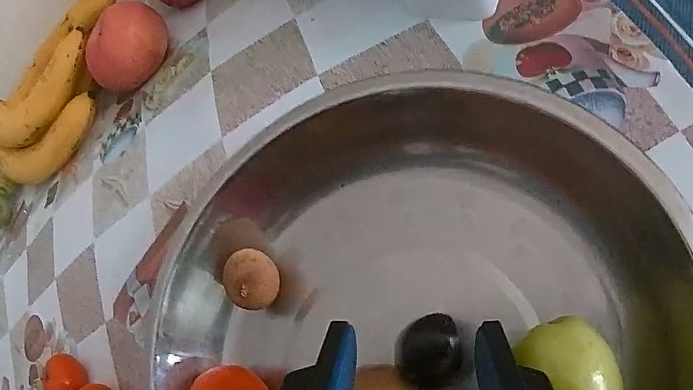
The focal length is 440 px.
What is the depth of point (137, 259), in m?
0.229
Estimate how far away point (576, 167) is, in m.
0.146
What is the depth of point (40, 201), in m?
0.305
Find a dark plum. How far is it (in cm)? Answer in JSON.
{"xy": [428, 349], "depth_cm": 13.4}
